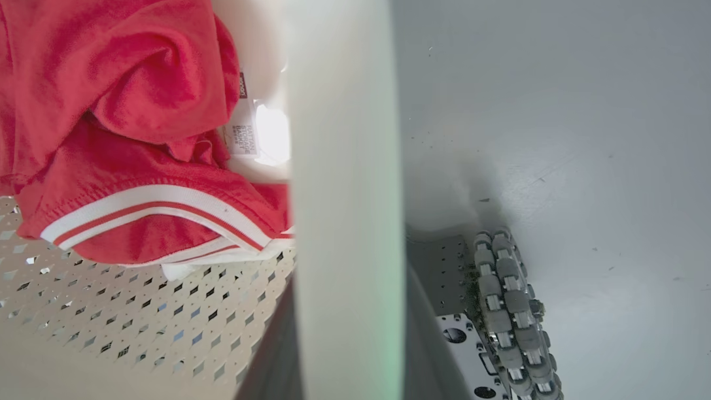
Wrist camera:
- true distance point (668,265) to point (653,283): 1.3 inches
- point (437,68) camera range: 14.8 inches
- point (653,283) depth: 16.8 inches
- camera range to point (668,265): 16.2 inches
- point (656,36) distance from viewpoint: 12.2 inches
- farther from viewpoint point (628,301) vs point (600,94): point (628,301)
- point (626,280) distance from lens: 17.1 inches
